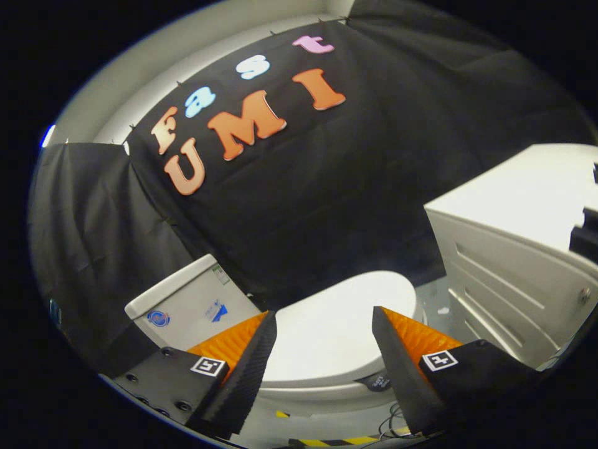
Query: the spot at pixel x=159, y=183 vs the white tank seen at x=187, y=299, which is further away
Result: spot at pixel x=159, y=183
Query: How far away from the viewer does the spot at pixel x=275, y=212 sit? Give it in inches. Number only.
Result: 44.4
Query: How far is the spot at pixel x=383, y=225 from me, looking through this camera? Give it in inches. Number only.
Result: 40.0
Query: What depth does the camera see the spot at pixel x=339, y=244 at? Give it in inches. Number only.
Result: 43.5
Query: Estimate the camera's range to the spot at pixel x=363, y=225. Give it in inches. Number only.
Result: 40.9
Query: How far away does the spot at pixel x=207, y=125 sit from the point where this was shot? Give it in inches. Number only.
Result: 41.1
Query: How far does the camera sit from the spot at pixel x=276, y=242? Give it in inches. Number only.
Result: 46.7
